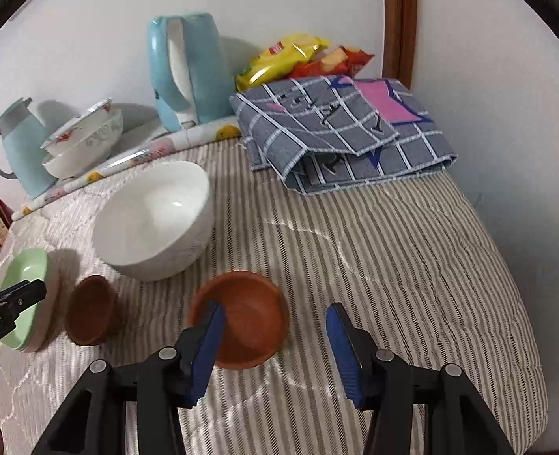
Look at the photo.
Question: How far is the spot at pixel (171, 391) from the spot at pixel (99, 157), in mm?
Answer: The distance is about 442 mm.

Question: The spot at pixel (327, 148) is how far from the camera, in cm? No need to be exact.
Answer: 23 cm.

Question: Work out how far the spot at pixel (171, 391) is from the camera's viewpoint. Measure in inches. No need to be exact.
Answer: 2 in, roughly.

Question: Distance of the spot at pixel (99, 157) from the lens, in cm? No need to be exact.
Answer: 34 cm.

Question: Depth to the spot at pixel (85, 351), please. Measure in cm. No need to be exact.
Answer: Close to 16 cm.

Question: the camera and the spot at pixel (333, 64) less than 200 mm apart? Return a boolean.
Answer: false

